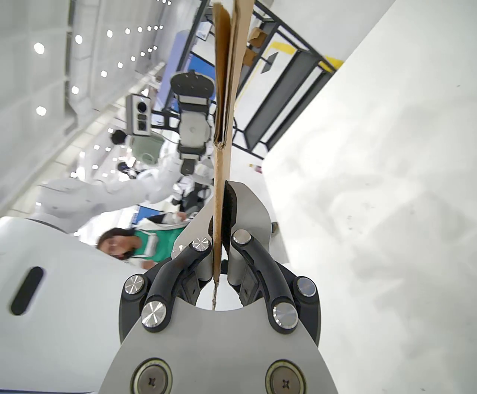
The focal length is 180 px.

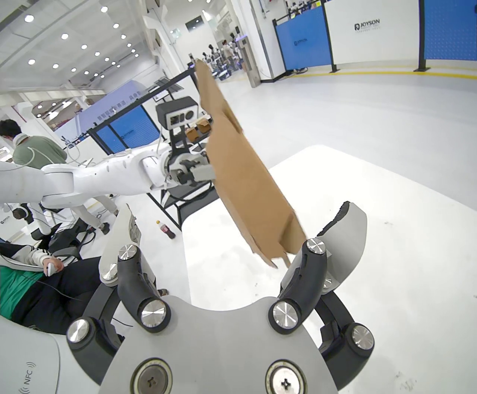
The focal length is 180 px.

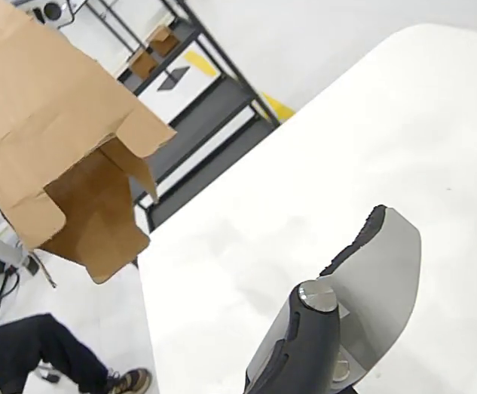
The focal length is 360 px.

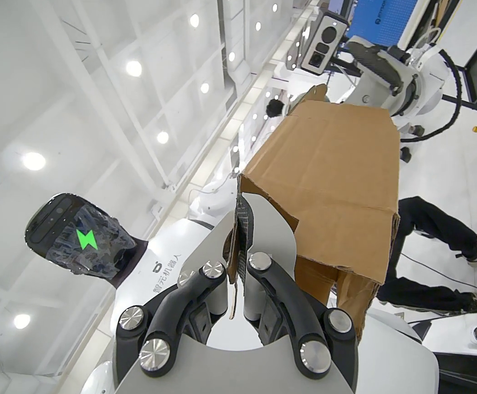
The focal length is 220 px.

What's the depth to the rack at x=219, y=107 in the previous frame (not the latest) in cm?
approximately 150.9 cm
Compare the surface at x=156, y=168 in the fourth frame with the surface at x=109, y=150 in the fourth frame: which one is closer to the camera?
the surface at x=109, y=150 in the fourth frame
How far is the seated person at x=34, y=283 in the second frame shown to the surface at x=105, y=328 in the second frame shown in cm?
approximately 126.5 cm
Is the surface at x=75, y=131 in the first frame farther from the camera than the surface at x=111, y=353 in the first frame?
yep
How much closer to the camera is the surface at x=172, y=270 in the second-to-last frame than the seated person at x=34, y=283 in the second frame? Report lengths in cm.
26.0 cm
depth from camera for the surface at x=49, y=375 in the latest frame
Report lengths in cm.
approximately 319.9 cm
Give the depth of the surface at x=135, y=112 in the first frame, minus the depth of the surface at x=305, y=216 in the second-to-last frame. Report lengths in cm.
-22.2 cm
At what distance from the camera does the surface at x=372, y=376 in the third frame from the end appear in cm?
approximately 21.5 cm
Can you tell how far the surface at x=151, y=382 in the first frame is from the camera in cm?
approximately 4.6 cm
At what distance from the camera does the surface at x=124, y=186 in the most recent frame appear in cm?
approximately 354.0 cm
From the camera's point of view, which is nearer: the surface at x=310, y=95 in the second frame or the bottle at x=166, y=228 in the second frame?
the bottle at x=166, y=228 in the second frame
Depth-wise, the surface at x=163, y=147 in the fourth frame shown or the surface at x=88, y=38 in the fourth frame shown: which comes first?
the surface at x=88, y=38 in the fourth frame shown
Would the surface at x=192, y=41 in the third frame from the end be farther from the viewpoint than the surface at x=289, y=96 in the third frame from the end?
yep
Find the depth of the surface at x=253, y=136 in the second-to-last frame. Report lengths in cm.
approximately 164.5 cm
